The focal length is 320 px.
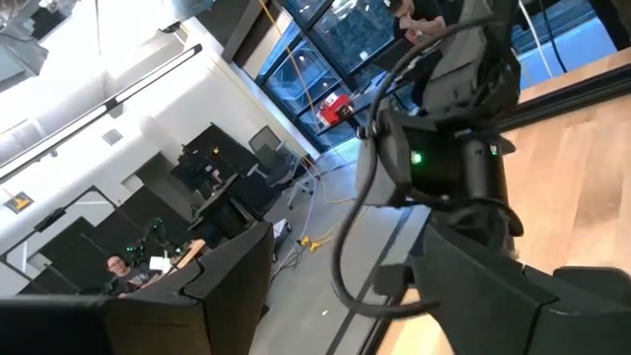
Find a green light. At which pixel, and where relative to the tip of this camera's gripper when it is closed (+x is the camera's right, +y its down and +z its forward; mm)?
(417, 157), offset (66, -37, 136)

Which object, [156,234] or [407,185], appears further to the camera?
[156,234]

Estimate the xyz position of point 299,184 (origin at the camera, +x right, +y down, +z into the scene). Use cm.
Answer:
(-29.5, 6.2, 488.6)

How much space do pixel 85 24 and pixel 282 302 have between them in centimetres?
294.0

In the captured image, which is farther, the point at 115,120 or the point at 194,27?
the point at 194,27

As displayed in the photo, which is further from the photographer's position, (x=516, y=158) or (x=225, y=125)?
(x=225, y=125)

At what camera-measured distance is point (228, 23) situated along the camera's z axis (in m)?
4.29

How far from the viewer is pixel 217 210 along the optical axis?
366.3 centimetres

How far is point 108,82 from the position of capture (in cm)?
382.0

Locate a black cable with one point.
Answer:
[339,247]

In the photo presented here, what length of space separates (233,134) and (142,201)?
157.5cm

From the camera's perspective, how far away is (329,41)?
395.9cm

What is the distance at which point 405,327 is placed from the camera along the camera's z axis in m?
0.52

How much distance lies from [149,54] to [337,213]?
3100 mm

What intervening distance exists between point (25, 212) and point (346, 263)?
3503mm

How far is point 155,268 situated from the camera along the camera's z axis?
2.66 metres

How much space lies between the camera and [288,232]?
4029mm

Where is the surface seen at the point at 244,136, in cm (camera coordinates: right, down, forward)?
(-111.9, -66.4, 479.4)

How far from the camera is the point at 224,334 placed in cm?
6.7
